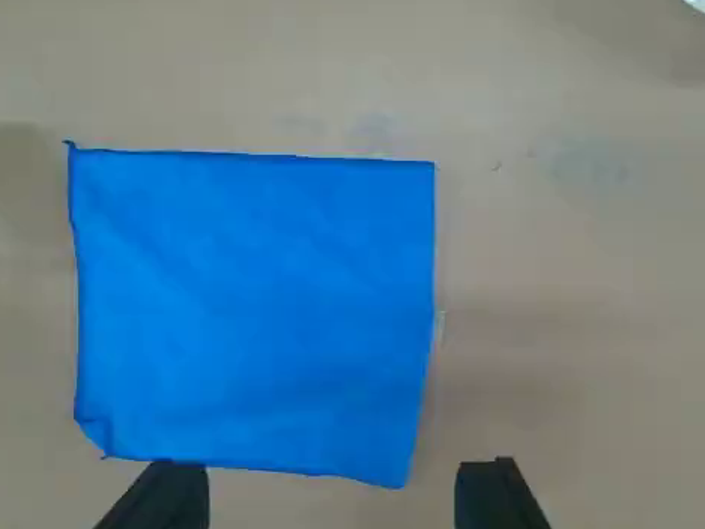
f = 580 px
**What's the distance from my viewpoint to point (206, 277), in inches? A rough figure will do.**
24 in

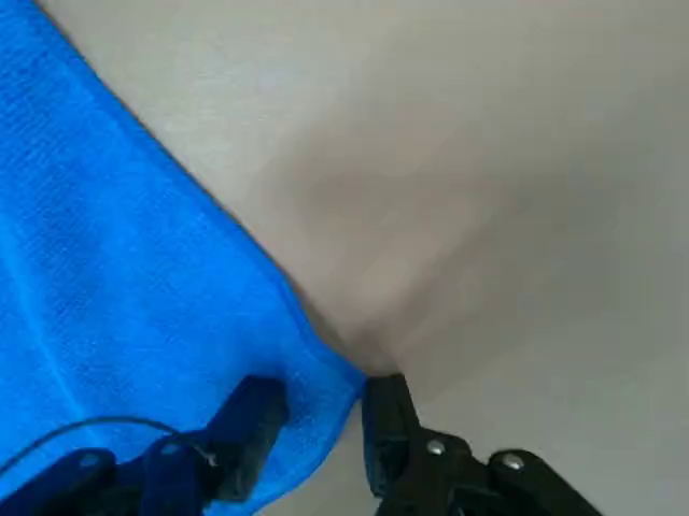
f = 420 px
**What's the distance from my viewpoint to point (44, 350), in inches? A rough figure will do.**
6 in

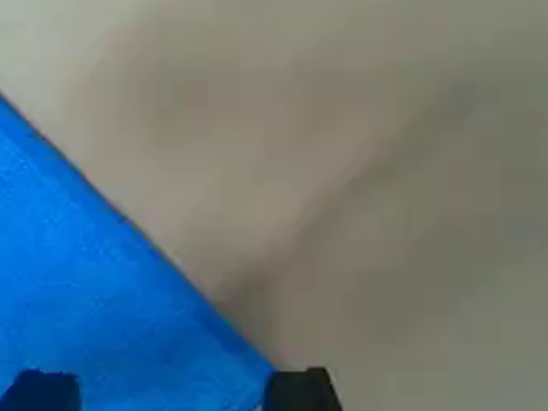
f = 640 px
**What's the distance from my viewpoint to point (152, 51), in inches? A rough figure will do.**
6 in

